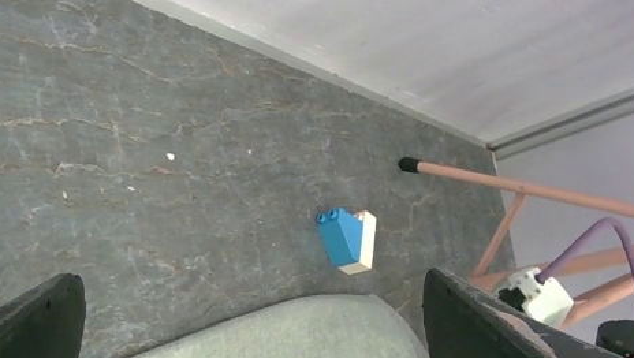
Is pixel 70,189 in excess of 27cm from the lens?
Yes.
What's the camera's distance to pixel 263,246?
Roughly 57.2cm.
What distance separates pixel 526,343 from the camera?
Roughly 9.8cm.
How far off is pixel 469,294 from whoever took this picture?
Roughly 12.3cm.
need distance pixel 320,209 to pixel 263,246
Roughly 10.2cm.
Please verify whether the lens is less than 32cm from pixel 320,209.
No.
